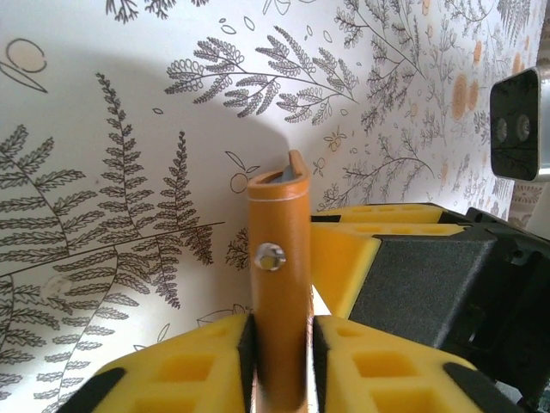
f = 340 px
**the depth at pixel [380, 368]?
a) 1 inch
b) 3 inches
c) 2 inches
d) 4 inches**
b

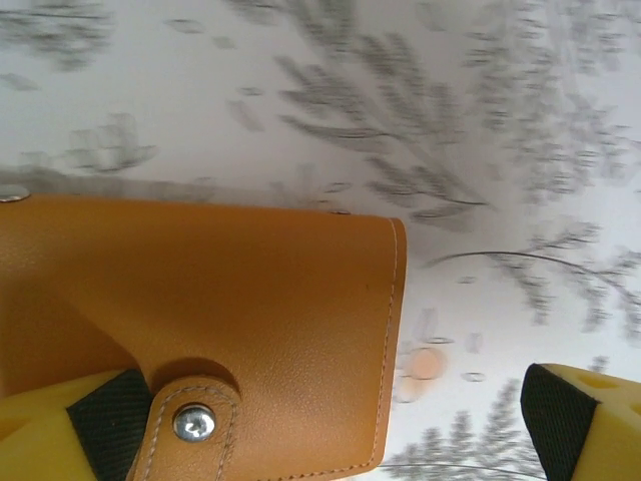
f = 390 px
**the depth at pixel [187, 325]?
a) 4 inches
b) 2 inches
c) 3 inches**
a

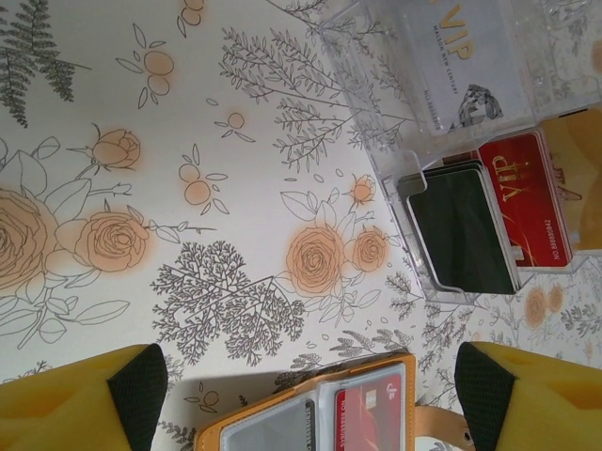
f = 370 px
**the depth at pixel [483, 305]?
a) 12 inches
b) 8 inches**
a

